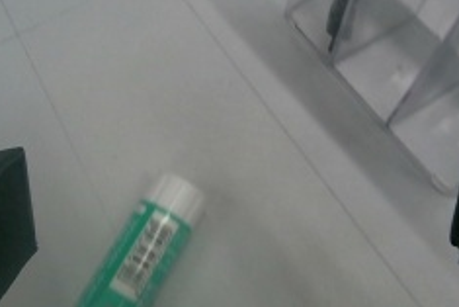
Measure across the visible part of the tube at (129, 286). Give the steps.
Physical span ≈ 2.3 cm
Edges: (100, 268), (153, 301)
Span in pixels = √((153 − 100)² + (301 − 268)²) = 62 px
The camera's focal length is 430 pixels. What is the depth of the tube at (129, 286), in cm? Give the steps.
Distance from the camera = focal length × physical span / span in pixels = 430 × 2.3 / 62 = 16.0 cm
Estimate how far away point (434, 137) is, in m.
0.194
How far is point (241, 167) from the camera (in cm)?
19.6
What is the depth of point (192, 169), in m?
0.198
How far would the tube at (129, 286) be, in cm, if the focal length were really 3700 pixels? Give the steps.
Distance from the camera = focal length × physical span / span in pixels = 3700 × 2.3 / 62 = 137.3 cm
